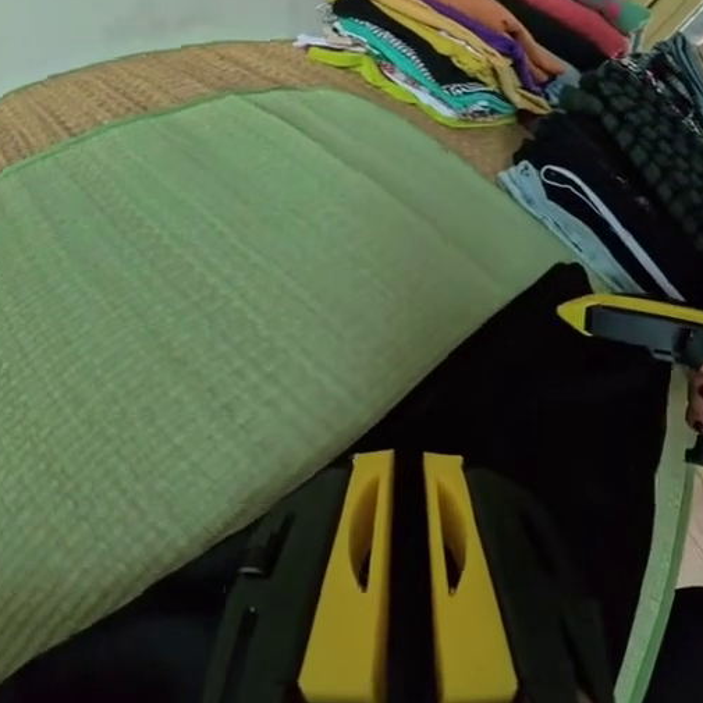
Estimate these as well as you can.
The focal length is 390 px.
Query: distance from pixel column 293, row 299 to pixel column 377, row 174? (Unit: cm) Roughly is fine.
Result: It's about 17 centimeters.
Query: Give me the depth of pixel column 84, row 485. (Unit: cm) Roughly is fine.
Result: Pixel column 84, row 485 sits about 13 centimeters away.
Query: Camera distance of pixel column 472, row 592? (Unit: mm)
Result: I'd estimate 65 millimeters.
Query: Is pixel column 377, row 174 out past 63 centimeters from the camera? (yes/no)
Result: No
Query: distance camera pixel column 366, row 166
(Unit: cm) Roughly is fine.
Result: Around 32 centimeters.
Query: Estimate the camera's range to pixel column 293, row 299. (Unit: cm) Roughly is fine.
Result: Close to 21 centimeters.
